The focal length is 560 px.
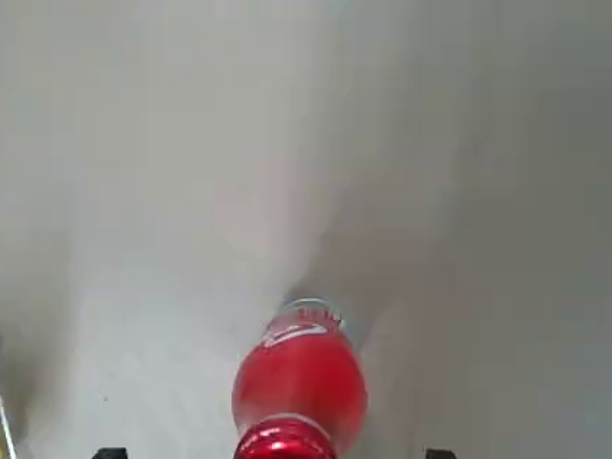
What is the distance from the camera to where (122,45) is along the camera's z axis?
32.1 centimetres

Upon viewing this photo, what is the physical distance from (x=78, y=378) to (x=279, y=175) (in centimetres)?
16.7

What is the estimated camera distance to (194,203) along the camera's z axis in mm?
320

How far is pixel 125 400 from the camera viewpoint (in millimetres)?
321

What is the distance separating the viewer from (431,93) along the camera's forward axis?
31.5 centimetres

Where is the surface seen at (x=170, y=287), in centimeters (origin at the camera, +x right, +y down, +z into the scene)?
(-7.8, 3.3, 32.0)

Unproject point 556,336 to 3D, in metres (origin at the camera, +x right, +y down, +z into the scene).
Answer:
(0.142, 0.061, 0.312)

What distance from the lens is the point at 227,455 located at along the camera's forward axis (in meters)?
0.32

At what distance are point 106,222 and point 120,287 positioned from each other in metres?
0.04

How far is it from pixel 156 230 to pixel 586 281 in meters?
0.24

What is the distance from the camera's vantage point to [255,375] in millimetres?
194

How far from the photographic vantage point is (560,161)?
12.29 inches

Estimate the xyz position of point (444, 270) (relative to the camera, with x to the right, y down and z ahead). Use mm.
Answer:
(78, 23, 314)

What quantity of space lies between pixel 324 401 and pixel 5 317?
0.24 metres

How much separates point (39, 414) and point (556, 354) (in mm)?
303

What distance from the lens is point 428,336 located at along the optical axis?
31.5cm

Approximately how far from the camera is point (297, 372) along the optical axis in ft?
0.60
